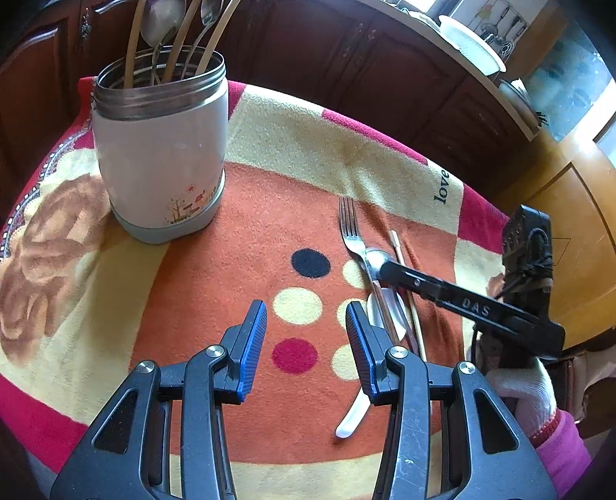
I'd like the distance from the camera to the cloth at <292, 146>.
A: 242 mm B: 114 mm
A
Would the white canister at <161, 153> be more than 200 mm from the camera in this shot?
A: Yes B: No
B
Which is closer: pixel <418, 112>, pixel <241, 232>?
A: pixel <418, 112> B: pixel <241, 232>
B
